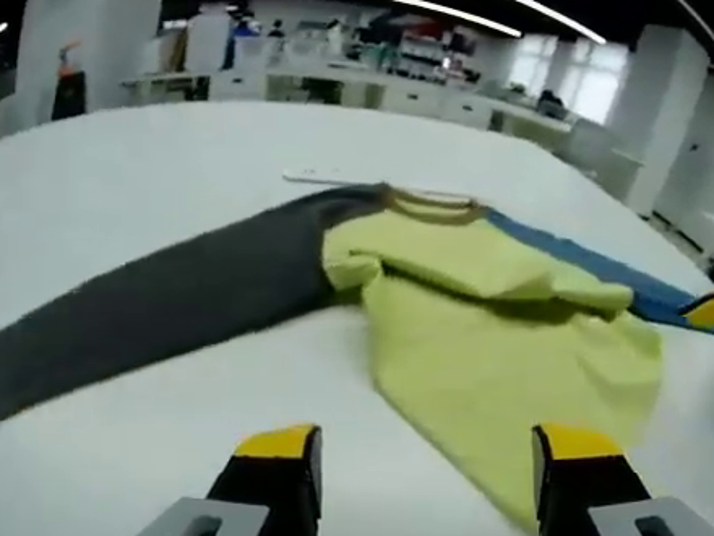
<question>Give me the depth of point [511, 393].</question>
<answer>Approx. 18.1 cm.</answer>
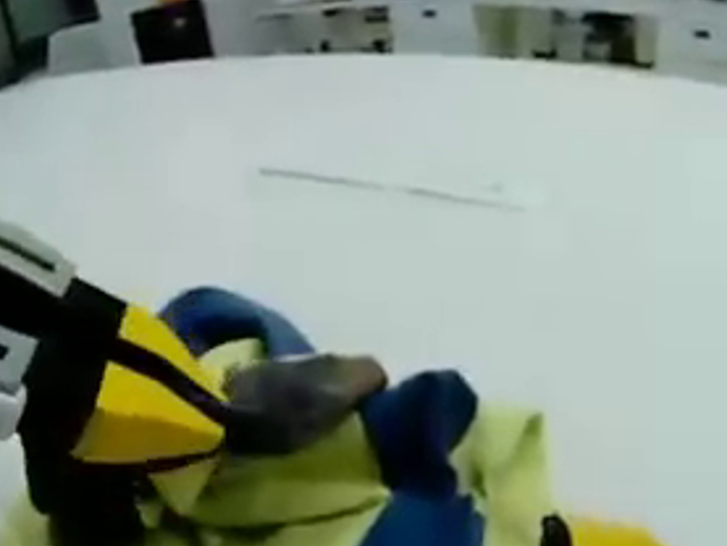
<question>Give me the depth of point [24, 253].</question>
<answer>Approx. 15.7 cm.</answer>
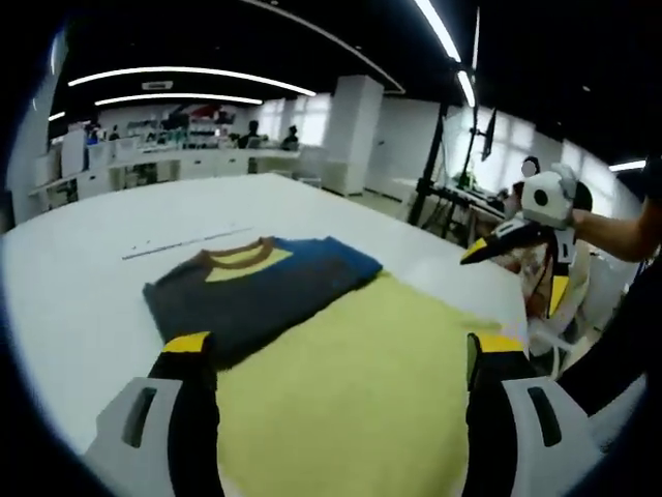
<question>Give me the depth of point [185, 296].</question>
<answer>Approx. 21.7 cm.</answer>
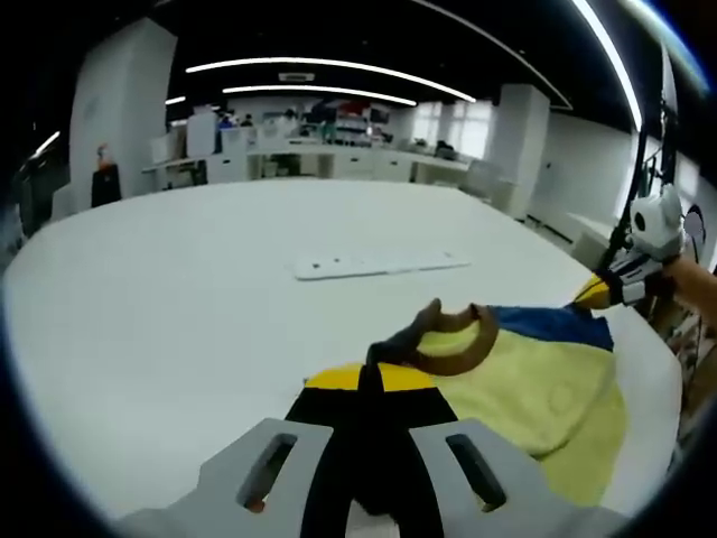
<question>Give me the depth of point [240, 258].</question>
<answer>Approx. 31.4 cm.</answer>
